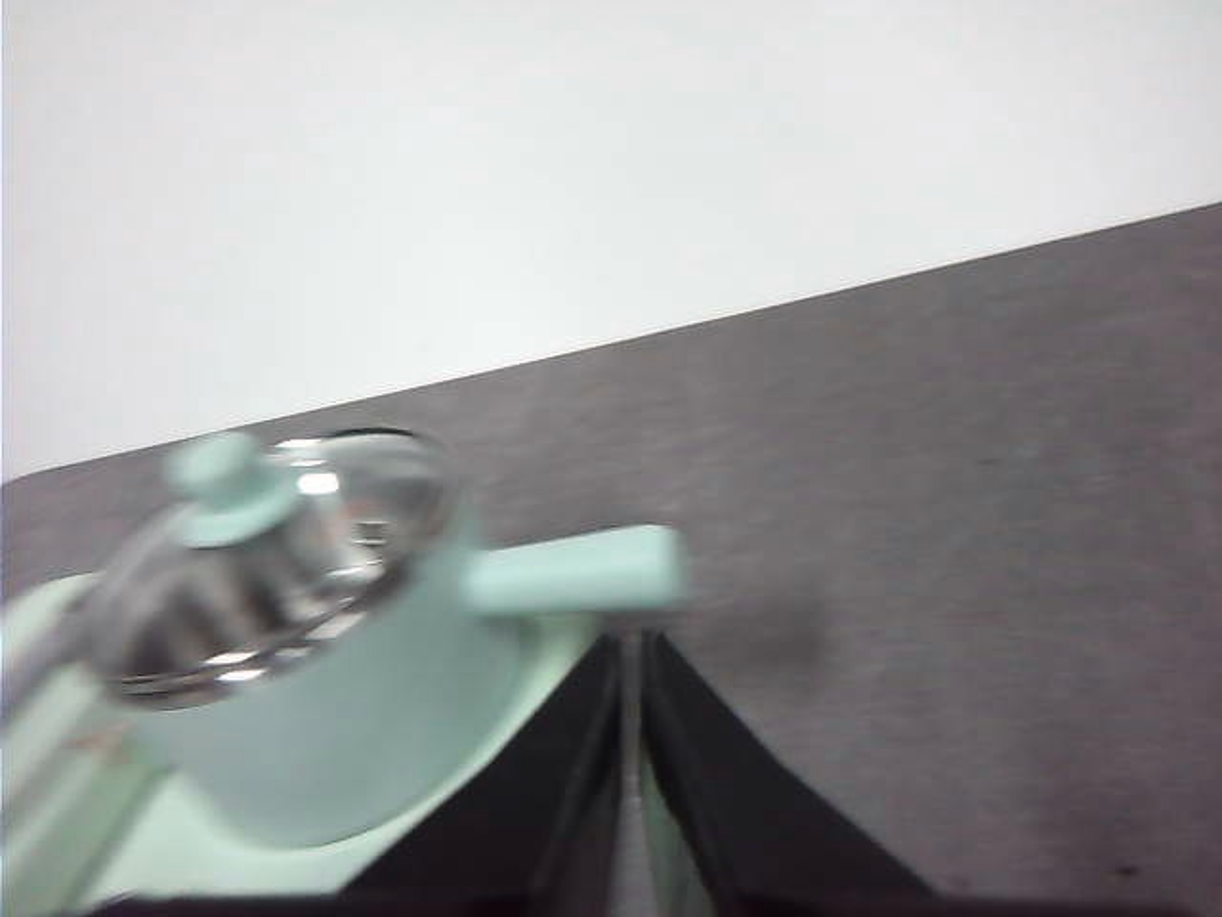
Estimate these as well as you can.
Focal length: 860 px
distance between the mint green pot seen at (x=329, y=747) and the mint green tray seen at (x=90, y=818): 13.2 centimetres.
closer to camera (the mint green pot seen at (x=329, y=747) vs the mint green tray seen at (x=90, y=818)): The mint green pot.
